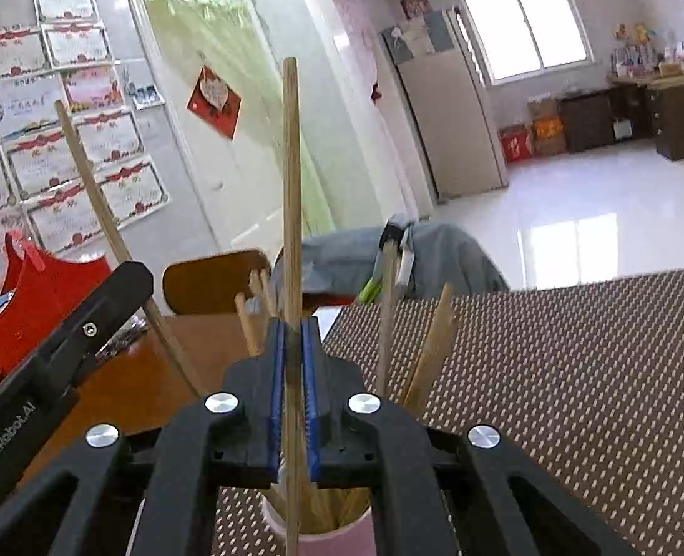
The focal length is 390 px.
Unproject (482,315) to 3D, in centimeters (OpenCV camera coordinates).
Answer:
(19.5, 5.5, 51.1)

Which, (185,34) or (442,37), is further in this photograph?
(442,37)

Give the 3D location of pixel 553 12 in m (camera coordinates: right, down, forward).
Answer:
(2.632, -2.940, 3.204)

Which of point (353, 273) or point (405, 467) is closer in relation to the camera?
point (405, 467)

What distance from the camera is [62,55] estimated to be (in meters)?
0.884

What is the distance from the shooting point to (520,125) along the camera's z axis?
3.966 metres

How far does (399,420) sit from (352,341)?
491mm

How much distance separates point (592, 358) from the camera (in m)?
0.354

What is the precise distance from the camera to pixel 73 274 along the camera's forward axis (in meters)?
0.779

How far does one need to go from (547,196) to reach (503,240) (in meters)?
0.826

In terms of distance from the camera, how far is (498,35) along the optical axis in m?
3.611

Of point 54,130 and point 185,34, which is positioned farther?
point 185,34

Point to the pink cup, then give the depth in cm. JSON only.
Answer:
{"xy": [341, 553], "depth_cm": 19.1}

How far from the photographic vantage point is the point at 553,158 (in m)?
3.744

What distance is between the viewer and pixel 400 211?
2.540m

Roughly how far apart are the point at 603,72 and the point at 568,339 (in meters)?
4.696

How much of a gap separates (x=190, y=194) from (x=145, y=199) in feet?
0.769

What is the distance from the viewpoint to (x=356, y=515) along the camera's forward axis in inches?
7.74
